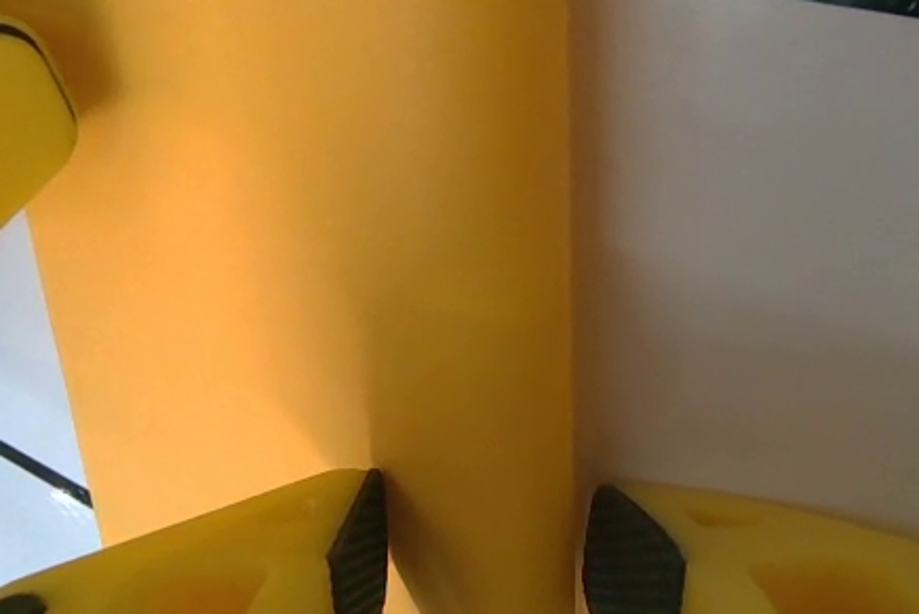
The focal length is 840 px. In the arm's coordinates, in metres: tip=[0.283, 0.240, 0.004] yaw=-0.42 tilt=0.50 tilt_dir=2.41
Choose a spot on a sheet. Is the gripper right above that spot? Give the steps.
Sheet: pixel (300, 106)
Going straight down, the gripper lands at: (506, 508)
Error right in the image ≈ -0.020 m
Error up in the image ≈ 0.046 m
Image right, in the arm's axes = (cos(yaw), sin(yaw)) = (cos(-0.42), sin(-0.42)) = (0.913, -0.408)
Image up, in the arm's axes = (-sin(yaw), cos(yaw)) = (0.408, 0.913)
Move = error right * image right + error up * image up = -0.020 * (0.913, -0.408) + 0.046 * (0.408, 0.913) = (0.001, 0.050) m
Target = tip + move = (0.283, 0.240) + (0.001, 0.050) = (0.284, 0.290) m
Length of the move = sqrt(0.001^2 + 0.050^2) = 0.050 m
Lined up (within 0.02 m)? 0.050 >= 0.02, so no
